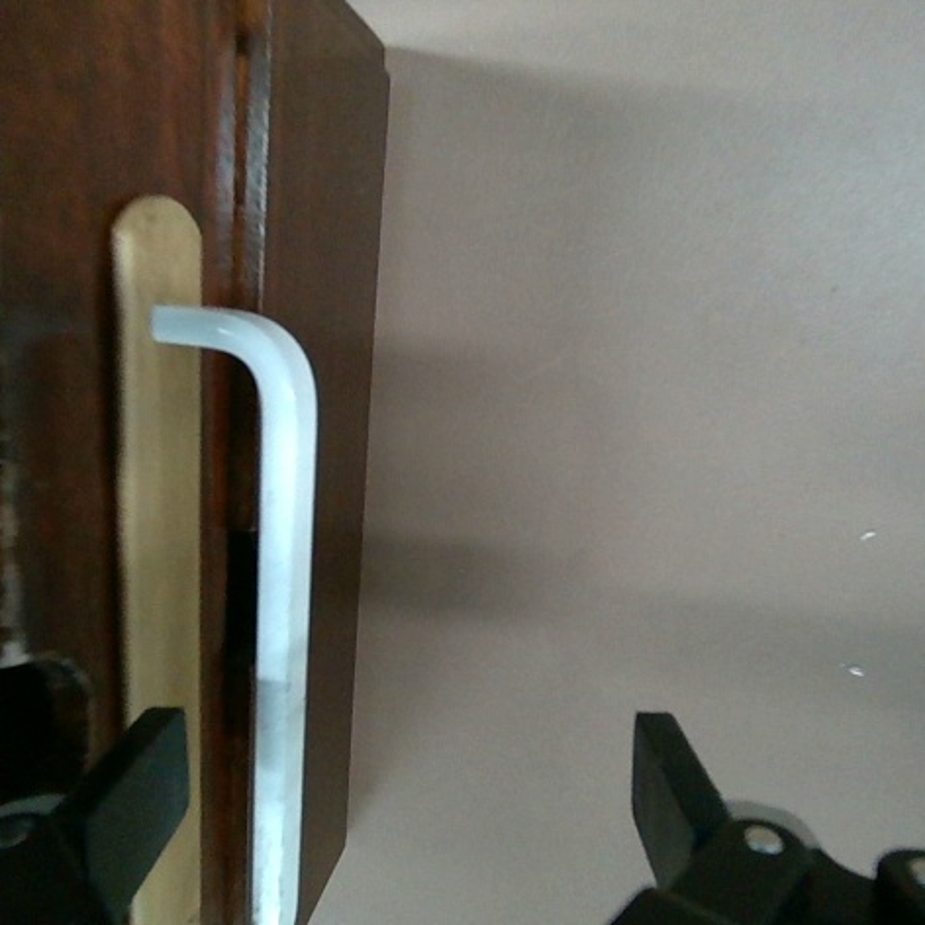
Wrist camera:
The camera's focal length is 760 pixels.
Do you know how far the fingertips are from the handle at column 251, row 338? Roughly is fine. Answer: 9 cm
